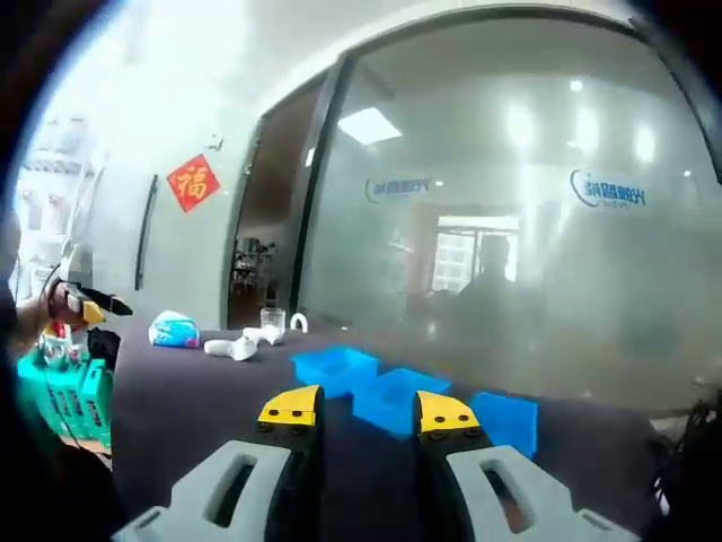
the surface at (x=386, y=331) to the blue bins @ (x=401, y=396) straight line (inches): 11.2
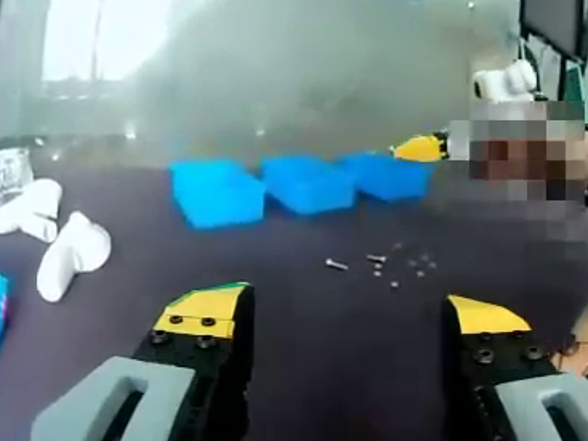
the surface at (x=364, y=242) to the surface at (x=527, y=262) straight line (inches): 9.0
